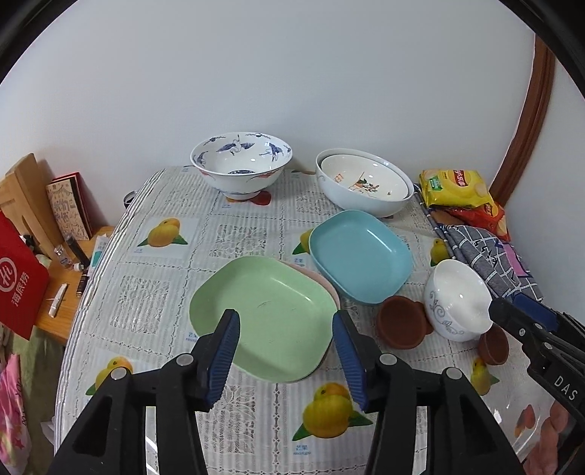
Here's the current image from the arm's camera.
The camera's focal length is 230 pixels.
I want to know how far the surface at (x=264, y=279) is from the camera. 28.4 cm
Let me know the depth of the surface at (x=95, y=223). 56.5 cm
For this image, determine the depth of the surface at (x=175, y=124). 42.5 cm
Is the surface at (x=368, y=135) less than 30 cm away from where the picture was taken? No
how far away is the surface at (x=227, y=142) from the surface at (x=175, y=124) 13.8 cm
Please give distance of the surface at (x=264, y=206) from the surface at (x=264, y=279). 16.4 cm
